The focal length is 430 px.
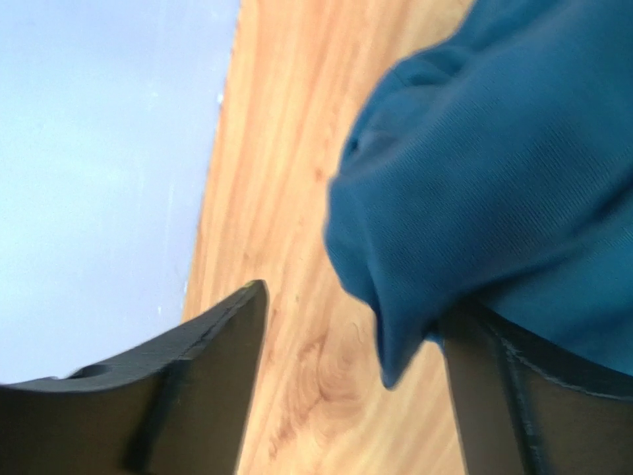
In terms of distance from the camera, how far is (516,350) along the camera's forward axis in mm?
85

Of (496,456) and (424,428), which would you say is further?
(424,428)

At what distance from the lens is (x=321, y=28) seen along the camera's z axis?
9.42 inches

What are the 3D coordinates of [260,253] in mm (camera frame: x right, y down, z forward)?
(-38, 11, 301)

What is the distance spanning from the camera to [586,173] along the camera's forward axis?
0.384 ft

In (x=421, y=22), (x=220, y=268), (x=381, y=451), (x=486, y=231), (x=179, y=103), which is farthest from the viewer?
(x=220, y=268)

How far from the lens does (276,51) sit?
0.863 ft

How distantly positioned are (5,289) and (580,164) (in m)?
0.30

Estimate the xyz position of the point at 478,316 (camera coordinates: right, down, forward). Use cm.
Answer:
(4.2, 2.0, 10.7)

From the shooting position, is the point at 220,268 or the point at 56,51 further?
the point at 220,268

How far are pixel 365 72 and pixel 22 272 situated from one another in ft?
0.76

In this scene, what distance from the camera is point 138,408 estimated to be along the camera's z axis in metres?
0.07

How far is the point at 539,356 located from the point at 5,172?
266 mm

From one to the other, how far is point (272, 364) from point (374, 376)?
0.09m

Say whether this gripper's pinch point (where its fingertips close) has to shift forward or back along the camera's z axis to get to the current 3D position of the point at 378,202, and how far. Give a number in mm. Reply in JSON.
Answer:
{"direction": "back", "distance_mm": 22}

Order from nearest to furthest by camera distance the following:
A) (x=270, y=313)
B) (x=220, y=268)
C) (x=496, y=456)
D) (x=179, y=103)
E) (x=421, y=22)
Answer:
1. (x=496, y=456)
2. (x=421, y=22)
3. (x=179, y=103)
4. (x=270, y=313)
5. (x=220, y=268)

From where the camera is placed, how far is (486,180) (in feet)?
0.39

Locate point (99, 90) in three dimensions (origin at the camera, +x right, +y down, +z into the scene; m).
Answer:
(-0.120, -0.082, 0.248)

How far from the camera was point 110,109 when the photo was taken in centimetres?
25.7

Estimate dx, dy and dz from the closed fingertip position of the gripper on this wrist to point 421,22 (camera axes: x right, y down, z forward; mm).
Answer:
(37, -123, 53)

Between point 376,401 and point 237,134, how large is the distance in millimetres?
196

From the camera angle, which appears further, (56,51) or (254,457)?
(254,457)

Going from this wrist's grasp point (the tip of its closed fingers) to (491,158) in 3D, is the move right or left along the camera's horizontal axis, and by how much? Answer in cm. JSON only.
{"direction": "right", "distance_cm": 3.7}

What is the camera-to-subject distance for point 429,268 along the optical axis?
124 millimetres

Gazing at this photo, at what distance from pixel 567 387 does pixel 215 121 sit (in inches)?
11.34

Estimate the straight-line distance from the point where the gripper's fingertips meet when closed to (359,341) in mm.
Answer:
117

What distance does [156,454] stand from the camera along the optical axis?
7.1 centimetres
